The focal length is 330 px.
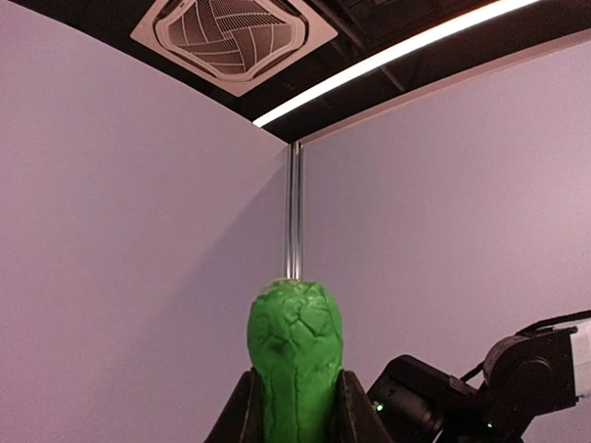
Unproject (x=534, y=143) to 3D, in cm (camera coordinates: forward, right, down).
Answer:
(47.7, 42.5, -13.8)

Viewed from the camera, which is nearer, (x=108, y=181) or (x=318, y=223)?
(x=108, y=181)

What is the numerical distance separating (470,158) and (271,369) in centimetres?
61.2

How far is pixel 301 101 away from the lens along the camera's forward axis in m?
2.33

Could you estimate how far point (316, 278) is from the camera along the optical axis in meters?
0.76

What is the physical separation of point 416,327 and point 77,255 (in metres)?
0.59

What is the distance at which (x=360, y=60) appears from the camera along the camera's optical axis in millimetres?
1949

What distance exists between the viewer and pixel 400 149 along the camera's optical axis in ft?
2.26

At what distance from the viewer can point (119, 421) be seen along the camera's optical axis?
0.42 metres

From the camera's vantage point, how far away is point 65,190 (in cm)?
45.1

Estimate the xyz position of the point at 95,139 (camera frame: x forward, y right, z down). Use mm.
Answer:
(505, -353, -144)

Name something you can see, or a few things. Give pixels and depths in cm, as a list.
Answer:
- green cucumber (298, 353): 8.1 cm

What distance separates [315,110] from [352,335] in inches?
102.79

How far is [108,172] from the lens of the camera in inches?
20.28

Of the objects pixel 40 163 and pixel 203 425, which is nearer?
pixel 40 163

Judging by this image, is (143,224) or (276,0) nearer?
(143,224)

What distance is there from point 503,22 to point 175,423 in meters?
2.41

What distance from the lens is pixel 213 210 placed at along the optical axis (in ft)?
2.22
